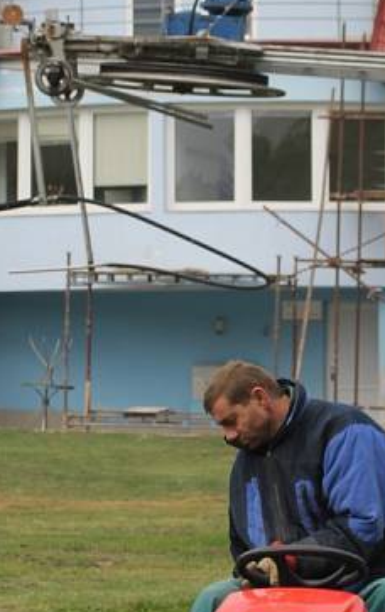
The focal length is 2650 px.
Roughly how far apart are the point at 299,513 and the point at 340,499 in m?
0.18

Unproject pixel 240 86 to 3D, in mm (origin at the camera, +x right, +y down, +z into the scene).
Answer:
(349, -1592, 19222)

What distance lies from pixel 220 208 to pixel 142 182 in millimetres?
1413

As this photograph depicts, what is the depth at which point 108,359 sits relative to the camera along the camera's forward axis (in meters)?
42.0

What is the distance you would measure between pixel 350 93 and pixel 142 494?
17.1 metres

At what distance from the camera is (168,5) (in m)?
39.8

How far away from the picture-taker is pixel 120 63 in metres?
18.4

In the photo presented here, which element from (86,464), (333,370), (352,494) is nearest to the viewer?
(352,494)

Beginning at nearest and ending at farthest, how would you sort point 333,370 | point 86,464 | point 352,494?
point 352,494 < point 86,464 < point 333,370

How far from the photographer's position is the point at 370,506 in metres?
7.83

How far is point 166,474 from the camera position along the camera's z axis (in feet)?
86.7

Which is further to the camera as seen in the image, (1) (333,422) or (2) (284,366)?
(2) (284,366)

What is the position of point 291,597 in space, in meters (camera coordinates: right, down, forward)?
(0.28, 0.84, 7.61)

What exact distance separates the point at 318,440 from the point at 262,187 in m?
32.1

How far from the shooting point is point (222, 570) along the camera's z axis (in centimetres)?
1798

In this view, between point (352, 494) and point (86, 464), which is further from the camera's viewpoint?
point (86, 464)

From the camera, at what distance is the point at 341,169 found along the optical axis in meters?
39.3

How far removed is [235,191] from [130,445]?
1010 cm

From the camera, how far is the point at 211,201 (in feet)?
132

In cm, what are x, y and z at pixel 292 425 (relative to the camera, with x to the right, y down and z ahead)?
(30, 36, 799)

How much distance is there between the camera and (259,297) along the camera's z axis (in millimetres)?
41460

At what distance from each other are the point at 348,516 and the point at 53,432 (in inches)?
1020

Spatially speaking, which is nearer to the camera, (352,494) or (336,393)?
(352,494)
